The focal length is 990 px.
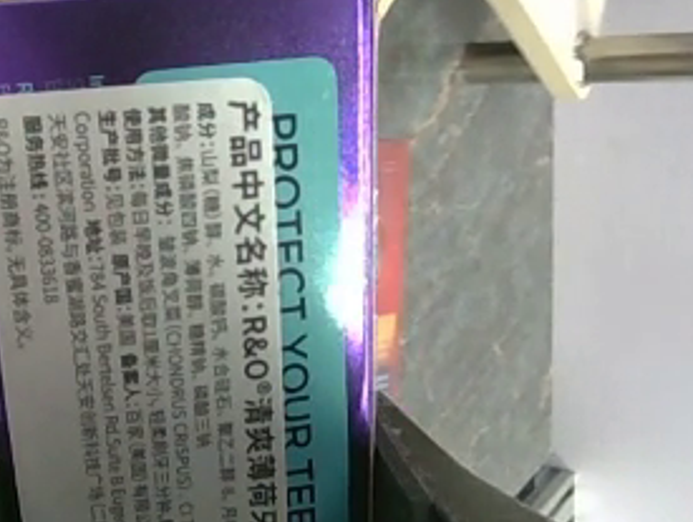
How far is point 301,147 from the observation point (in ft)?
0.33

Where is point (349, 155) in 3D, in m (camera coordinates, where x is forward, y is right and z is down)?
(0.102, 0.000, -0.011)

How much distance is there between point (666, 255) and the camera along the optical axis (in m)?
0.74

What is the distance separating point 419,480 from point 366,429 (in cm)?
1.1

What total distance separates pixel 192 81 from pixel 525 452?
0.68m

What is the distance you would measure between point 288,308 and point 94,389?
2.2 cm

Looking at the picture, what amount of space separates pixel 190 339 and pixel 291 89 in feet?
0.09

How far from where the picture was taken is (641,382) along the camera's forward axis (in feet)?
2.55

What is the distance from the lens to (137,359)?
0.10 meters

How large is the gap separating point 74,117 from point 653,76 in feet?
1.63

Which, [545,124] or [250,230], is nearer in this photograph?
[250,230]

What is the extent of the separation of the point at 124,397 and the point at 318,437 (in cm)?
2.2

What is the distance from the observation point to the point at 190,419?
0.348 feet

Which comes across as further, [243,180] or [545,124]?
[545,124]

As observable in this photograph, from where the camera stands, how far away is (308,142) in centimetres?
10.1

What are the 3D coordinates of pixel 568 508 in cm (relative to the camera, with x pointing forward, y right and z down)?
(83.3, 17.9, 20.3)

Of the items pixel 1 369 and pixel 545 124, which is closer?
pixel 1 369

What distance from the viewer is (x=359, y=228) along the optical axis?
0.10 metres

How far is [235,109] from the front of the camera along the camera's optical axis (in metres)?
0.10

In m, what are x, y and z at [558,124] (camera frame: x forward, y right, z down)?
(0.753, 0.152, -0.099)

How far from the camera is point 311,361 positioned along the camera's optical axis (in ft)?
0.35
